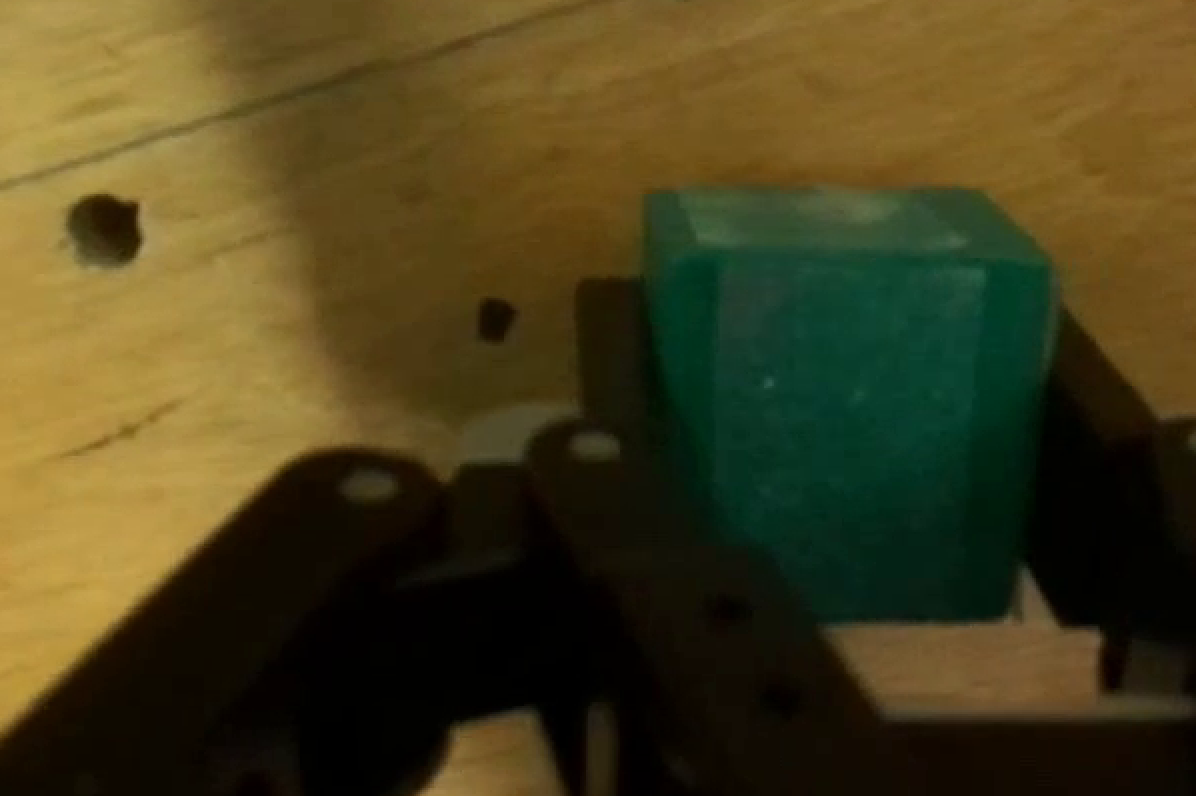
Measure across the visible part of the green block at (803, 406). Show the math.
True span ≈ 3.6 cm
Edge pixels: (663, 406), (1039, 406)
Span in pixels = 1039 - 663 = 376 px
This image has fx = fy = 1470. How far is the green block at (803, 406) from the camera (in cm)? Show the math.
Depth = focal length * true span / span in pixels = 1470 * 3.6 / 376 = 14.1 cm
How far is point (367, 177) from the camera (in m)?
0.180
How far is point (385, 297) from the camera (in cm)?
18.3
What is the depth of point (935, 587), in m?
0.145
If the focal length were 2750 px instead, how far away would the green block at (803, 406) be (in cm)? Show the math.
Depth = focal length * true span / span in pixels = 2750 * 3.6 / 376 = 26.3 cm
